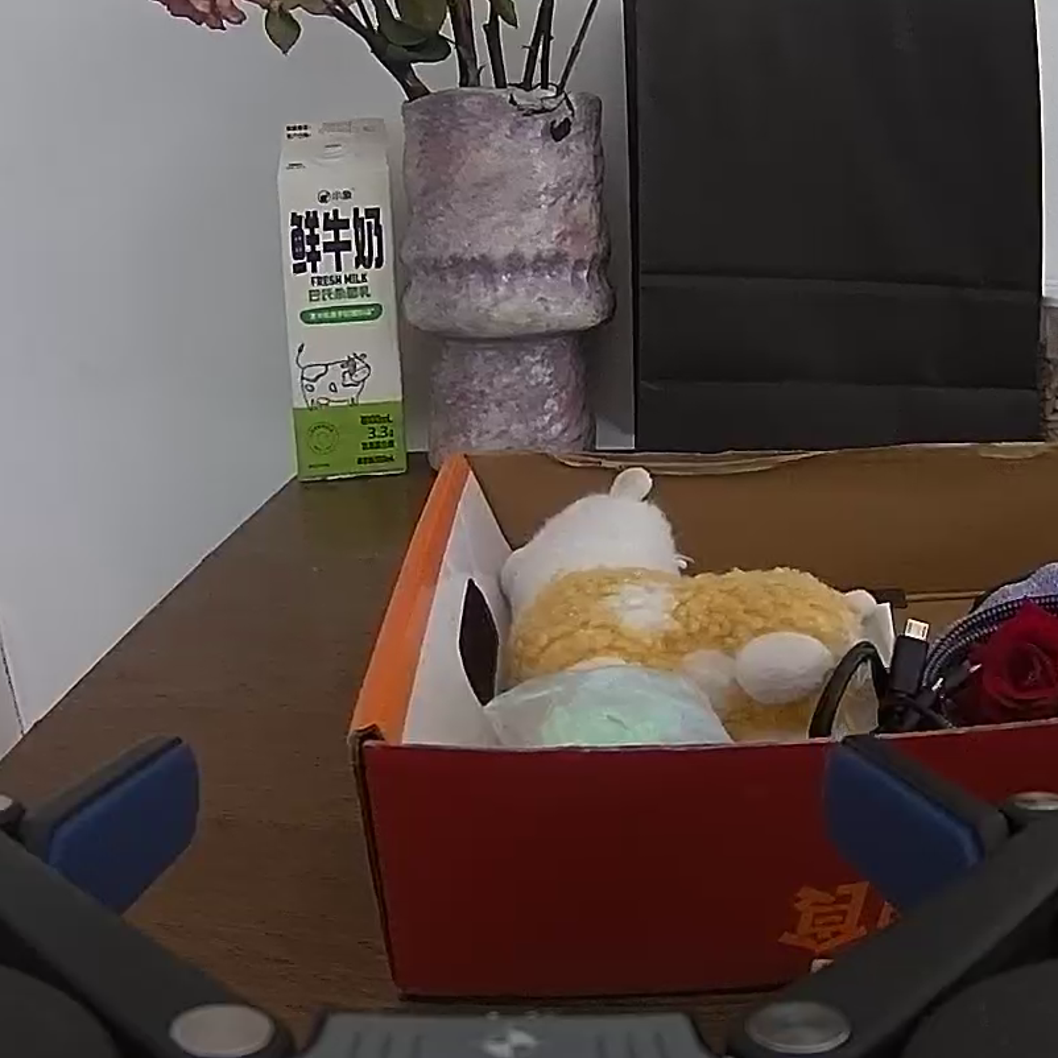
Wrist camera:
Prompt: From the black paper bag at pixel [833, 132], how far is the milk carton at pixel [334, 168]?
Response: They're about 304 millimeters apart.

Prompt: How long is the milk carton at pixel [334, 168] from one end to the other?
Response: 229 millimeters.

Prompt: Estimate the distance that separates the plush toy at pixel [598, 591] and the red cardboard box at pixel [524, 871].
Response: Just about 105 millimeters.

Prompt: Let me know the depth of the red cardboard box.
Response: Around 186 millimeters.

